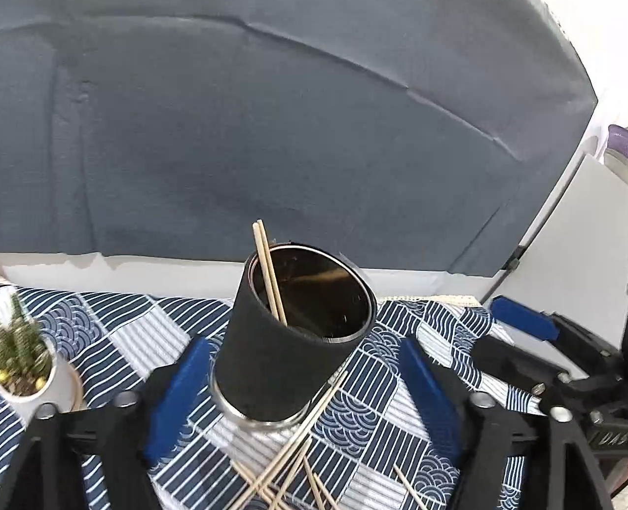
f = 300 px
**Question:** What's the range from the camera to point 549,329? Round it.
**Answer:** approximately 16 centimetres

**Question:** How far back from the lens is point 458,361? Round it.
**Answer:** approximately 45 centimetres

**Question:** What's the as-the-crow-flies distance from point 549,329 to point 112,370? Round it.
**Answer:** approximately 39 centimetres

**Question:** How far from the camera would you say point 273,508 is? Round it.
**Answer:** approximately 20 centimetres

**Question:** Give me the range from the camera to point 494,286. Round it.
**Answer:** approximately 83 centimetres

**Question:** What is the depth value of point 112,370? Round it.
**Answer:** approximately 25 centimetres

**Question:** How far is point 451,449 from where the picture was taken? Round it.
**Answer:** approximately 7 centimetres

